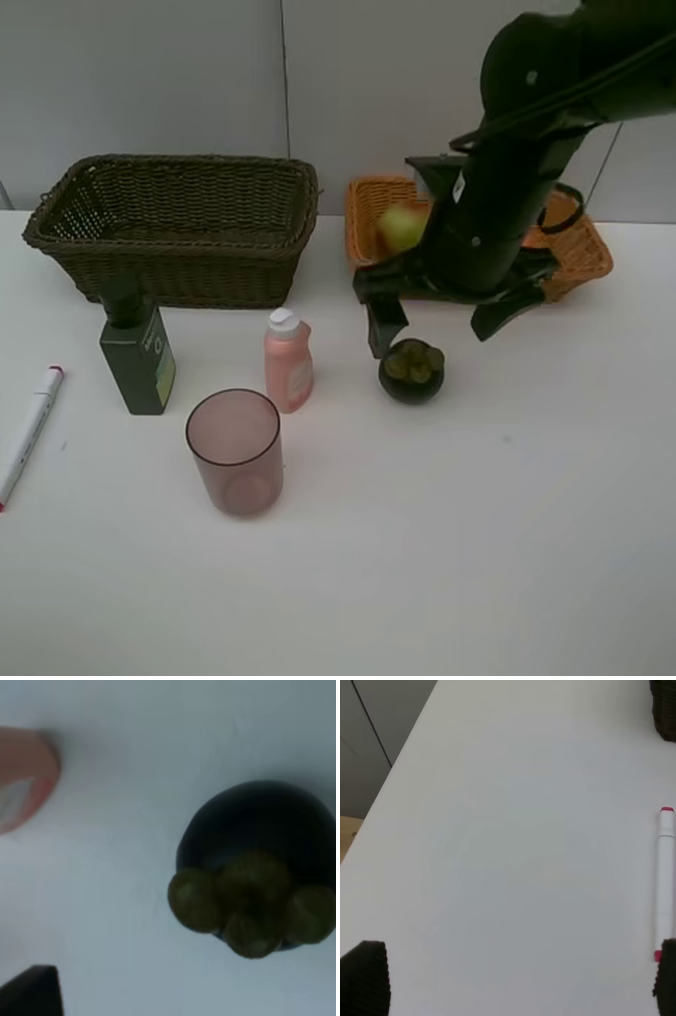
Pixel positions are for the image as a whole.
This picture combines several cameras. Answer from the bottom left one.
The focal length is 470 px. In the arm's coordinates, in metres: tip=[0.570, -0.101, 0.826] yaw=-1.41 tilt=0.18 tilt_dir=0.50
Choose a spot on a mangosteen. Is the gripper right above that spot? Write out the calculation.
Mangosteen: pixel (260, 867)
Where the gripper would land: (252, 946)
Offset right in the image ≈ 0.002 m
Offset up in the image ≈ 0.024 m
Image right, in the arm's axes = (cos(yaw), sin(yaw)) = (cos(-1.41), sin(-1.41)) = (0.160, -0.987)
Image up, in the arm's axes = (-sin(yaw), cos(yaw)) = (0.987, 0.160)
Move = offset right × image right + offset up × image up = 0.002 × (0.160, -0.987) + 0.024 × (0.987, 0.160) = (0.024, 0.002) m
Target = tip + move = (0.570, -0.101) + (0.024, 0.002) = (0.594, -0.099) m
Distance to move = √(0.024² + 0.002²) = 0.024 m
Lined up (within 0.02 m)? 0.024 ≥ 0.02, so no
